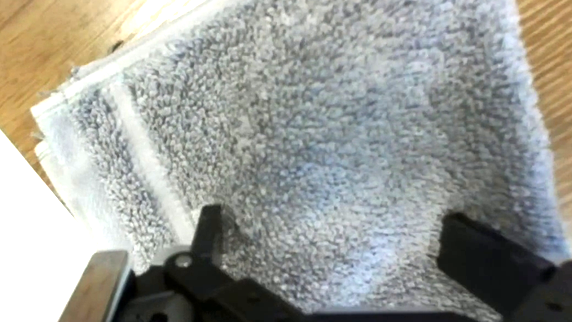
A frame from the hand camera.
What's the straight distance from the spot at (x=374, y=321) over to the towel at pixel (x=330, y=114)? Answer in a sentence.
As the crow flies, the spot at (x=374, y=321) to the towel at pixel (x=330, y=114) is 8.5 cm.

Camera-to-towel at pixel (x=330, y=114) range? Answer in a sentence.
The photo places the towel at pixel (x=330, y=114) at a depth of 15.7 cm.

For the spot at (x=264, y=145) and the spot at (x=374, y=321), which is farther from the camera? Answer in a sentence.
Given the spot at (x=264, y=145) and the spot at (x=374, y=321), the farther one from the lens is the spot at (x=264, y=145).

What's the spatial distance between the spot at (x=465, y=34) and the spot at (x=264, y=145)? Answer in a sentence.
In the real scene, the spot at (x=465, y=34) and the spot at (x=264, y=145) are separated by 8.2 cm, point to point.

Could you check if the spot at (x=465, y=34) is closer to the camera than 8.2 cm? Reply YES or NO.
NO

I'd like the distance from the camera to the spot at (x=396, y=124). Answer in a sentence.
Looking through the camera, the spot at (x=396, y=124) is about 15.4 cm away.

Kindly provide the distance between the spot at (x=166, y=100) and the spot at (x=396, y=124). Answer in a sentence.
A string stretched from the spot at (x=166, y=100) to the spot at (x=396, y=124) would measure 9.2 cm.

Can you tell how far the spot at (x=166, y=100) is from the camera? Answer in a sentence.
Measured from the camera, the spot at (x=166, y=100) is 16.5 cm away.

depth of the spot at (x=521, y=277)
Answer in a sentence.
As far as I can tell, the spot at (x=521, y=277) is 10.1 cm from the camera.

